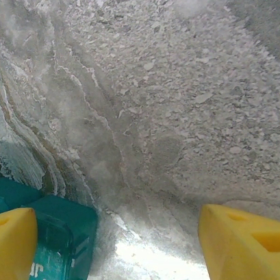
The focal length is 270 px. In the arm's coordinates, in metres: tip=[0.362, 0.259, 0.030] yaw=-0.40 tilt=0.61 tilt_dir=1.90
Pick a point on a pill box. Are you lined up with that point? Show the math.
Pill box: pixel (59, 228)
Spot straight below the gripper: (132, 207)
Offset right in the image ≈ -0.019 m
Offset up in the image ≈ -0.004 m
Image right, in the arm's axes = (cos(yaw), sin(yaw)) = (cos(-0.40), sin(-0.40)) = (0.921, -0.389)
Image up, in the arm's axes = (-sin(yaw), cos(yaw)) = (0.389, 0.921)
Move = offset right × image right + offset up × image up = -0.019 × (0.921, -0.389) + (-0.004) × (0.389, 0.921) = (-0.019, 0.004) m
Target = tip + move = (0.362, 0.259) + (-0.019, 0.004) = (0.343, 0.263) m
Length of the move = √((-0.019)² + 0.004²) = 0.019 m
Lined up (within 0.02 m)? 0.019 < 0.02, so yes
